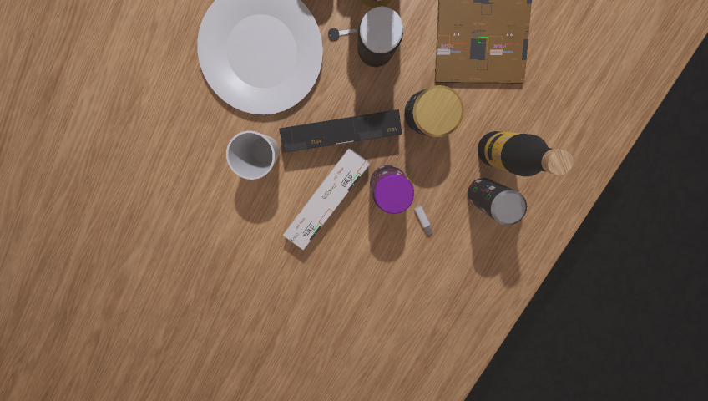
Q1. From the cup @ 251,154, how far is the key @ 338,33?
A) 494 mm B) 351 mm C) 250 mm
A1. C

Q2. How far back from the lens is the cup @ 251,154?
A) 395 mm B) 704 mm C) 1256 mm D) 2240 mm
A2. B

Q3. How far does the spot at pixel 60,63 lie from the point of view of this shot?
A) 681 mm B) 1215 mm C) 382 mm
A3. A

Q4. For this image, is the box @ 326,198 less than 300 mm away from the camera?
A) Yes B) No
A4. B

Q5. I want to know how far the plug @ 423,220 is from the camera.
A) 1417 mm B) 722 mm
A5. B

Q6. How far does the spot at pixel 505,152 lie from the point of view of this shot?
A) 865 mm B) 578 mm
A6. B

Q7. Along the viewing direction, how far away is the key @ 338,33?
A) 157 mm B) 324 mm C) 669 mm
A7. C

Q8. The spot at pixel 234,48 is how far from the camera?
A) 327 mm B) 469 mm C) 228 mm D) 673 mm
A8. D

